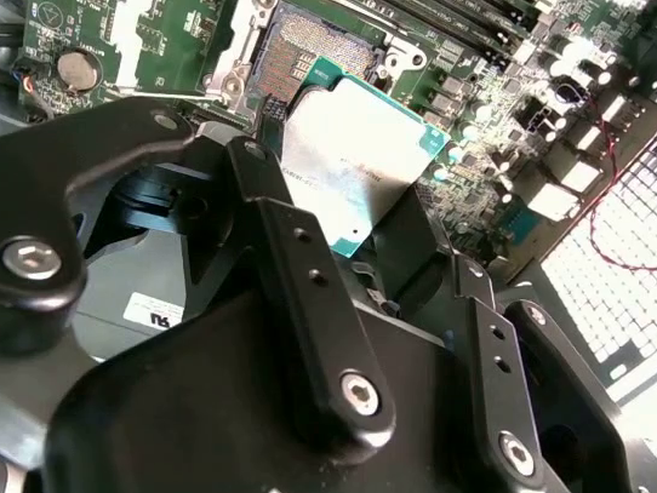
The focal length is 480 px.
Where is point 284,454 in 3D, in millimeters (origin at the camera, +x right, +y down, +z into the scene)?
(-6, 27, 62)

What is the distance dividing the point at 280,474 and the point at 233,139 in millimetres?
82

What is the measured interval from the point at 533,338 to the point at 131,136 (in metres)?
0.104

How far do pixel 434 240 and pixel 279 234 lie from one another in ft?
0.209

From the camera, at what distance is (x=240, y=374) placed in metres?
0.068

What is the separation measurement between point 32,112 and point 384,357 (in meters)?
0.267

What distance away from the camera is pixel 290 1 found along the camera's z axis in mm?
234

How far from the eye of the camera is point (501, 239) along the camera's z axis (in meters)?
0.319

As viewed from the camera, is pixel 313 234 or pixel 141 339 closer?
pixel 313 234

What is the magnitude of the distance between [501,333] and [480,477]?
3.9cm

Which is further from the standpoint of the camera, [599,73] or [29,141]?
[599,73]

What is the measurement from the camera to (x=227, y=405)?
0.063 m

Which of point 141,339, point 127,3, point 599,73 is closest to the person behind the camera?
point 141,339

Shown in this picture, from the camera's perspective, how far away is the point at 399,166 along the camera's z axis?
153 mm

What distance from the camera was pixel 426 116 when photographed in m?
0.265

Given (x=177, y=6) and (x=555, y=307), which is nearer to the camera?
(x=177, y=6)

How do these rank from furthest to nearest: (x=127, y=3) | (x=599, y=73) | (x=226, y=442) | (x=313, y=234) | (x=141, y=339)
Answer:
(x=599, y=73) > (x=127, y=3) > (x=141, y=339) > (x=313, y=234) > (x=226, y=442)

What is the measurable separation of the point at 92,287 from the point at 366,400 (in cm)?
17.3

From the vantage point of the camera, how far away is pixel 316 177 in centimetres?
15.2

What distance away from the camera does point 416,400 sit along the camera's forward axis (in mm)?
83

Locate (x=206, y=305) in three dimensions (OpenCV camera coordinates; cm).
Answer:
(-2.6, 1.3, 10.0)

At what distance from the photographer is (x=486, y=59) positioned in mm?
253

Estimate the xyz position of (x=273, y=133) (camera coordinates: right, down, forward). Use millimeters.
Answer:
(-16, -32, 136)
